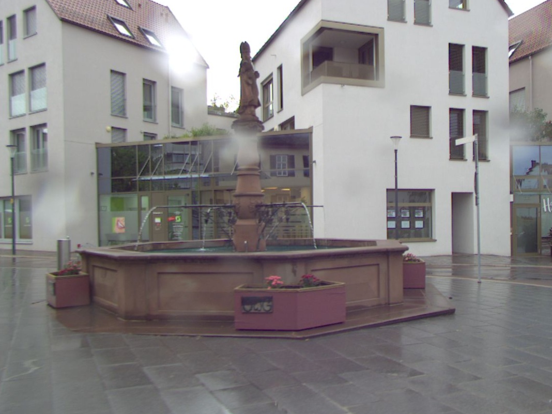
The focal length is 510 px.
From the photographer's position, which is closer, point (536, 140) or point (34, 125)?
point (536, 140)

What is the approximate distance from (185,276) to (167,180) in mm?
18283

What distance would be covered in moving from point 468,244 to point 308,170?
8531mm

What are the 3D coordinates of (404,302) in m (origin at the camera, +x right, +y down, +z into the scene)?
(2.12, 1.51, 8.31)

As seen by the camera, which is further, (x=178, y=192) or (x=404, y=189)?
(x=178, y=192)

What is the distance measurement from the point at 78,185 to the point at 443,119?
58.4ft

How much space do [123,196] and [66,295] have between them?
21.0 metres

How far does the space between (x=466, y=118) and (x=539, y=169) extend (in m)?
4.51

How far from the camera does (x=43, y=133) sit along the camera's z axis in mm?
27162

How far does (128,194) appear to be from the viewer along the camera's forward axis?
2606 cm

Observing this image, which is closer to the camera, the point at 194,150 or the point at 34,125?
the point at 194,150

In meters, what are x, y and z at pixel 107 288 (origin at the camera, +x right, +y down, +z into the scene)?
(-2.75, 1.29, 8.49)

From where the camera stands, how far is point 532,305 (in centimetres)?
857

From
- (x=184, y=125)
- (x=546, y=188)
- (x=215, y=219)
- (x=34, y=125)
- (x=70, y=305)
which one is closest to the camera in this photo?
(x=70, y=305)

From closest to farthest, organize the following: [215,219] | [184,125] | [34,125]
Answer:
[215,219], [34,125], [184,125]

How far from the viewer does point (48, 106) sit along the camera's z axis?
85.7ft

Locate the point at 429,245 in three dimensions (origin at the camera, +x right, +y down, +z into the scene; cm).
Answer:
(694, 166, 2278)

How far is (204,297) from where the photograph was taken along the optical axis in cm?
740

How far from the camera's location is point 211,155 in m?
24.3

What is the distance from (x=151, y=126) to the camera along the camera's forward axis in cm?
2962

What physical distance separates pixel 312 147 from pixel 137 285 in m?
15.9

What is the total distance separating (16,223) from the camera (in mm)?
28485

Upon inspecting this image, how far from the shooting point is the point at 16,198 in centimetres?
2844
